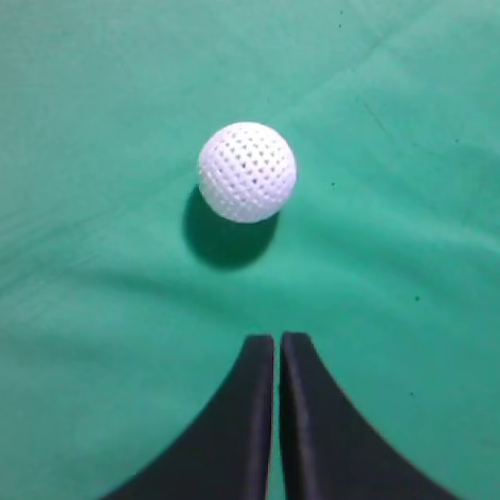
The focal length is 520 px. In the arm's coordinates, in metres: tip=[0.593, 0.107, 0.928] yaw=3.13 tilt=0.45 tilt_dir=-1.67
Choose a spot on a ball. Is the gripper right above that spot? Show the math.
Ball: at (247, 173)
Where the gripper would land: (266, 327)
Gap right in the picture ≈ -0.009 m
Gap up in the picture ≈ 0.062 m
Picture right, in the arm's axes = (cos(yaw), sin(yaw)) = (cos(3.13), sin(3.13)) = (-1.000, 0.012)
Picture up, in the arm's axes = (-sin(yaw), cos(yaw)) = (-0.012, -1.000)
Move = gap right × picture right + gap up × picture up = -0.009 × (-1.000, 0.012) + 0.062 × (-0.012, -1.000) = (0.008, -0.062) m
Goal = tip + move = (0.593, 0.107) + (0.008, -0.062) = (0.601, 0.045) m
Distance to move = √(0.008² + (-0.062)²) = 0.063 m
Lined up (within 0.02 m)? 0.063 ≥ 0.02, so no
